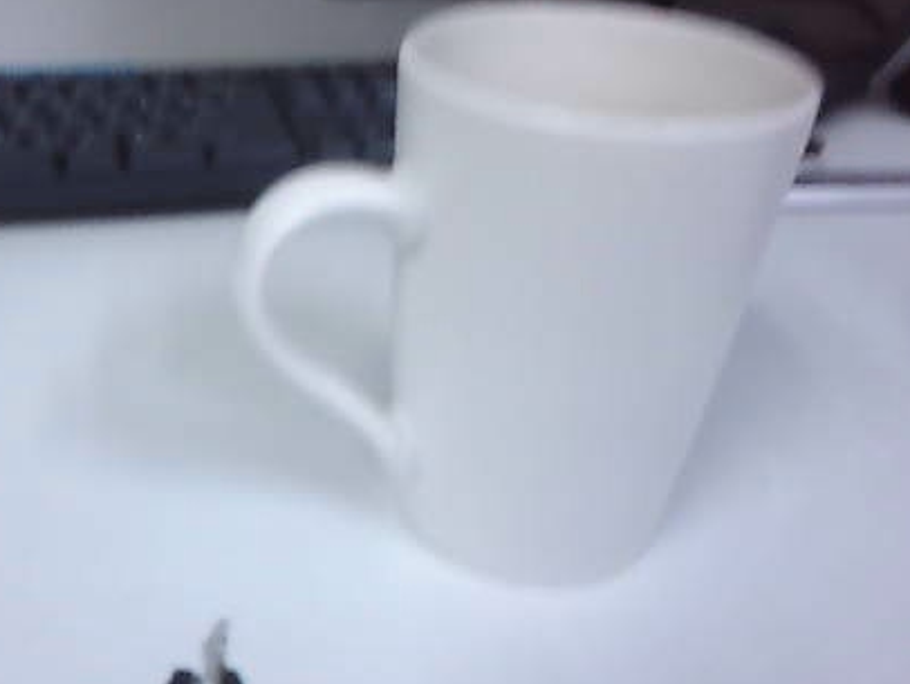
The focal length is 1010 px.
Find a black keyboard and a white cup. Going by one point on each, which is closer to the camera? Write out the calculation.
Black keyboard: at (30, 144), depth ≈ 41.6 cm
White cup: at (583, 189), depth ≈ 18.8 cm
Depths: 18.8 < 41.6
Closer: white cup
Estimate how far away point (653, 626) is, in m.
0.239
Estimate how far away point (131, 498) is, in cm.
26.9
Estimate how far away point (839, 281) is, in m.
0.388
